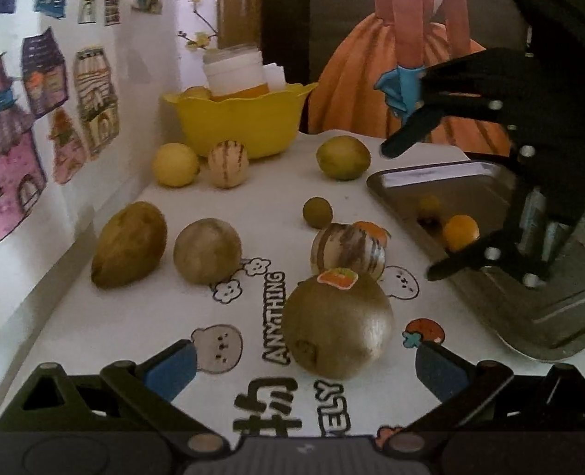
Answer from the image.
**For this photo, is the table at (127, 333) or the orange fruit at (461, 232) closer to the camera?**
the table

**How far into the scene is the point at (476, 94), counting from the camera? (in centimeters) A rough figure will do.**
19 cm

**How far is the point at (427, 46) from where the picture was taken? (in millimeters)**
707 mm

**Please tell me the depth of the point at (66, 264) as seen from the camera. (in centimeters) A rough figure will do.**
23 cm

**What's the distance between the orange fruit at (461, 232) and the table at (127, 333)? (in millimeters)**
262 mm

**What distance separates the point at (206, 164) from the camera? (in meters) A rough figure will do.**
0.47 m

